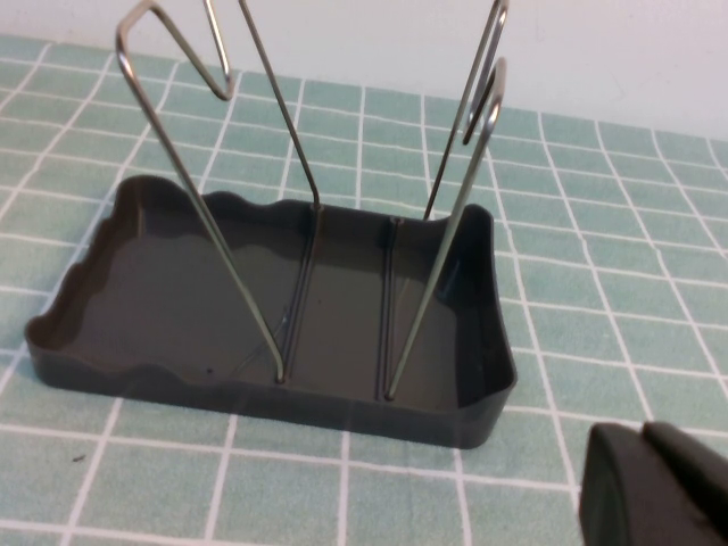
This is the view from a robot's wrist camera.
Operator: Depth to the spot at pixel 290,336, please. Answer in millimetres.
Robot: 434
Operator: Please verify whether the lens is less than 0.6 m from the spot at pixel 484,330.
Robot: Yes.
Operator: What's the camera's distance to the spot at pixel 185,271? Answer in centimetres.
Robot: 46.1
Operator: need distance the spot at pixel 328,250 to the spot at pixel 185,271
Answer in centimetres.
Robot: 10.1
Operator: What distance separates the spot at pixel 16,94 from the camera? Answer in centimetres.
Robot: 58.1
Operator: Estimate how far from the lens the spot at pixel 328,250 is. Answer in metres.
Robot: 0.498
